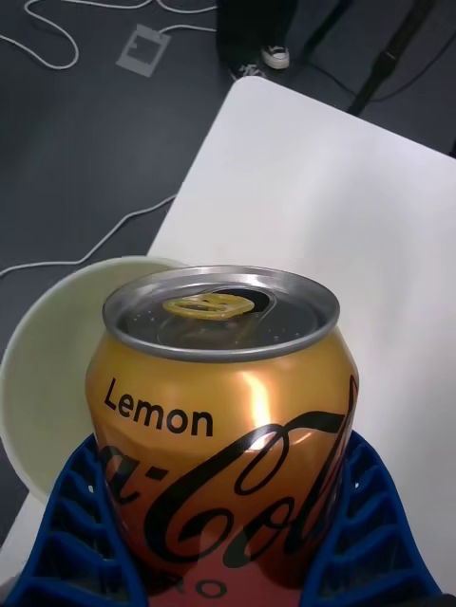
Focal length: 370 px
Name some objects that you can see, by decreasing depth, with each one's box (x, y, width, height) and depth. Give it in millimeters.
black sneaker: [261, 46, 29, 24], 1493 mm
black sneaker: [230, 63, 37, 18], 1489 mm
black tripod: [298, 0, 139, 116], 898 mm

